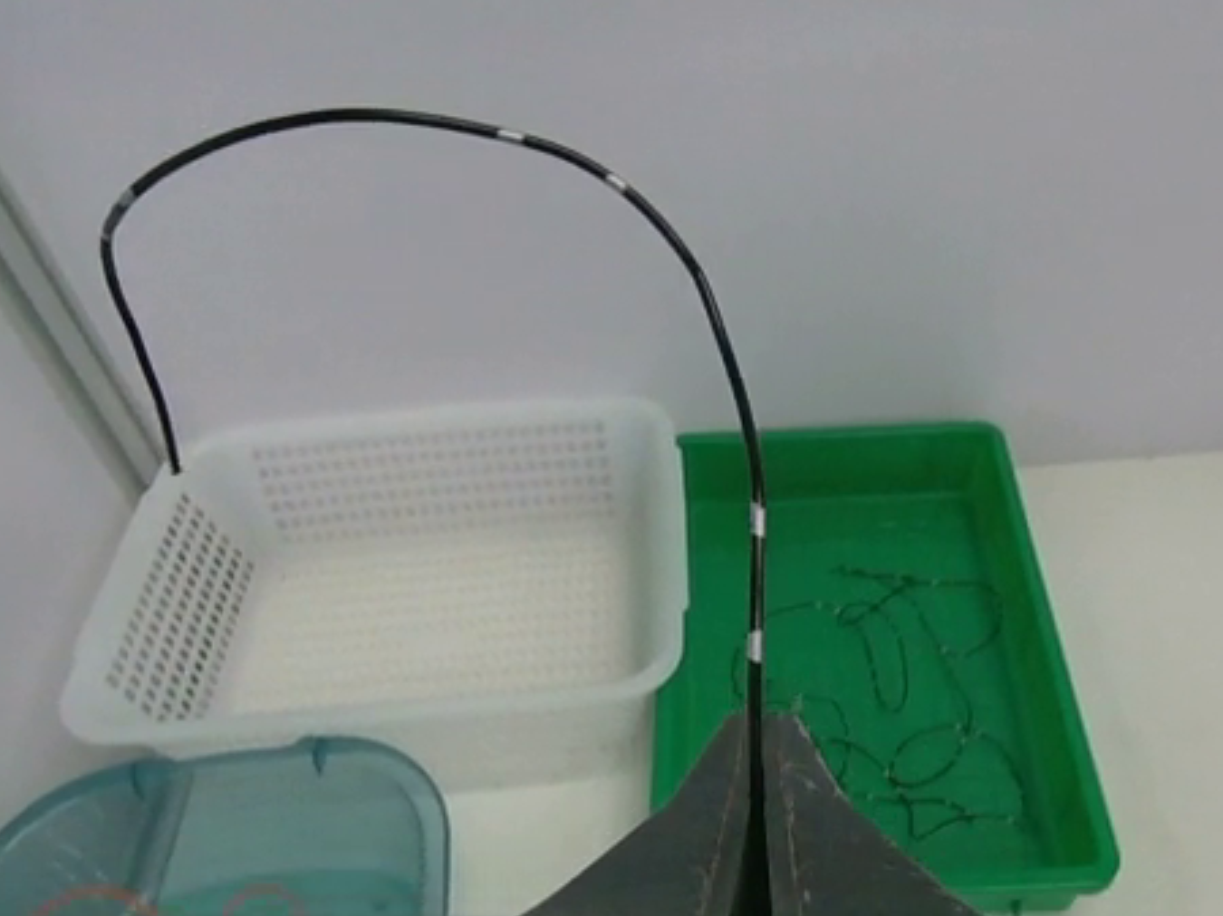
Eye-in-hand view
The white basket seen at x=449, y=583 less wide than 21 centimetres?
no
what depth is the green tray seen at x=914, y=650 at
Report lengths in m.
0.721 metres
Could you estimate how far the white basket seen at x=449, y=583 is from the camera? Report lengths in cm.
77.4 centimetres
